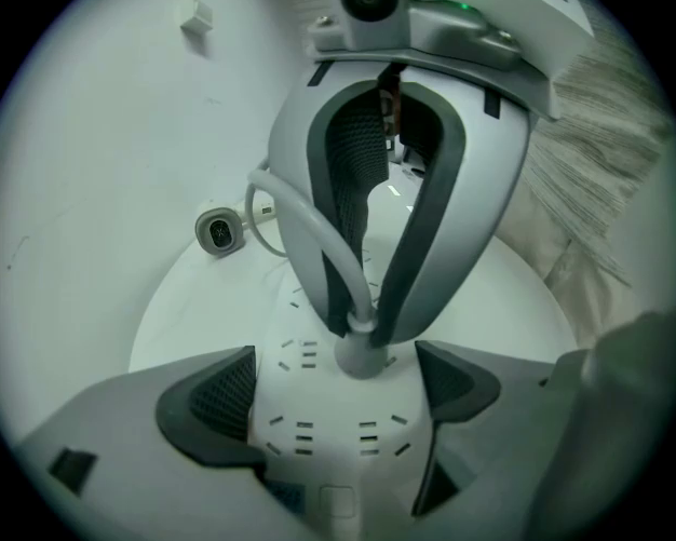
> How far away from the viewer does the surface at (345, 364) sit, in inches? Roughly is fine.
3
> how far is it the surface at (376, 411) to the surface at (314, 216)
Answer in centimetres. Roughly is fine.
9
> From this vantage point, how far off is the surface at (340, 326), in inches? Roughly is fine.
3
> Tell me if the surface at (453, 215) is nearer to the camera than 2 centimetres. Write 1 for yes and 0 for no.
0
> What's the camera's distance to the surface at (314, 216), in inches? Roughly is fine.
2
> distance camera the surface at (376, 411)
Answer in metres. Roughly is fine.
0.06
